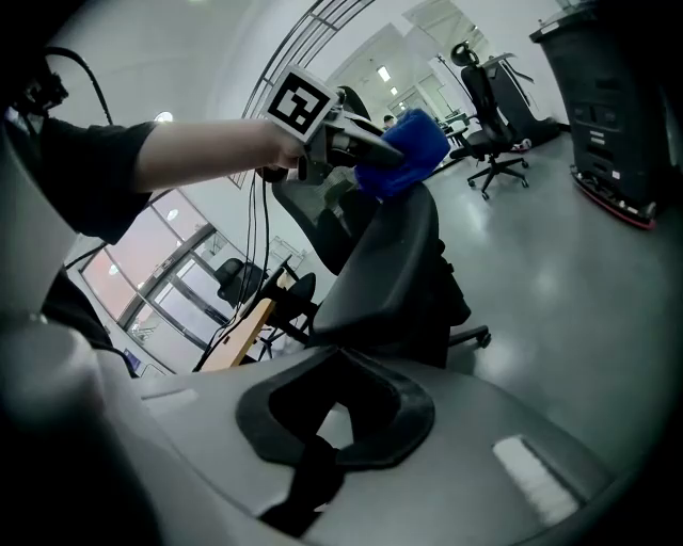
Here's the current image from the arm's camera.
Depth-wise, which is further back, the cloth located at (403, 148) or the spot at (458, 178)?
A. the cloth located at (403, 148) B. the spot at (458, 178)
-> B
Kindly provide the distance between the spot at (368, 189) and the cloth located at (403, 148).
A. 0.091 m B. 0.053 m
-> A
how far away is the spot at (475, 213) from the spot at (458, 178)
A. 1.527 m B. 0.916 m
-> B
